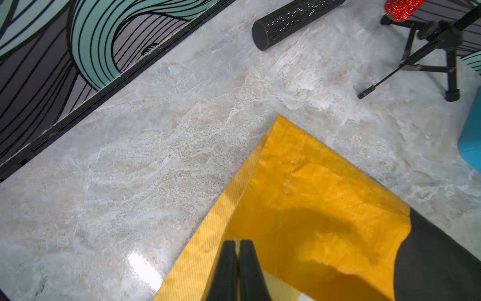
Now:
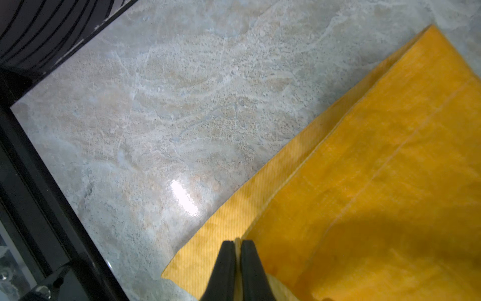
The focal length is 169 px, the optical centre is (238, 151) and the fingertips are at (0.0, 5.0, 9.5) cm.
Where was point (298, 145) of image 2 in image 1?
[226, 195]
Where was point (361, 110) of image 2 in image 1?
[265, 155]
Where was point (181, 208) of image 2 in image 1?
[139, 273]
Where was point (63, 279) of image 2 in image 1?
out of view
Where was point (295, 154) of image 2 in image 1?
[226, 201]
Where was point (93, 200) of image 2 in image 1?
[45, 296]
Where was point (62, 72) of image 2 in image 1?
[12, 181]
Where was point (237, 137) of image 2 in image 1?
[180, 201]
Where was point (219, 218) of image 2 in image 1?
[176, 271]
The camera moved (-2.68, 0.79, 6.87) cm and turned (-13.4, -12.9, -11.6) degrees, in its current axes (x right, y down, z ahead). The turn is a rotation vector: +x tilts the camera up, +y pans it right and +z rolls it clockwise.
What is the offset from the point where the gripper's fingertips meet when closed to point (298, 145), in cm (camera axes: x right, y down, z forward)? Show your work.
Match in image 1: (226, 195)
Lens distortion: small
With the camera's turn undone = (226, 195) rotated by (13.4, 12.9, 11.6) degrees = (259, 155)
Parallax in x = 259 − 298 = -39 px
Pixels from centre = 259 − 238 = 21 px
Depth = (focal length × move right − pixels from centre × move ahead) / parallax = (169 × (-2.68) − 21 × 6.87) / (-39) = (-452.92 − 144.27) / (-39) = -597.19 / (-39) = 15.3 cm
Right of the camera = (x − centre x) × depth / focal length = (298 − 238) × 15.3 / 169 = 5.4 cm
Down from the camera = (y − centre y) × depth / focal length = (145 − 151) × 15.3 / 169 = -0.5 cm
Offset = (right, down, depth) − fingertips = (5.4, -0.5, 15.3) − (0.0, 5.0, 9.5) = (5.4, -5.5, 5.8) cm
Between the fingers? no
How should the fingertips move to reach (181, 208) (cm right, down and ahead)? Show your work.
Match in image 1: (139, 273)
Lens distortion: small
With the camera's turn undone = (139, 273) rotated by (13.4, 12.9, 11.6) degrees = (178, 199)
Parallax in y = 199 − 208 = -9 px, too small to triangulate
Depth ≈ 15.4 cm
Right of the camera ≈ -5.1 cm
Down from the camera ≈ 4.8 cm
Offset = (right, down, depth) − fingertips = (-5.1, 4.8, 15.4) − (0.0, 5.0, 9.5) = (-5.1, -0.2, 5.9) cm
Between the fingers? no
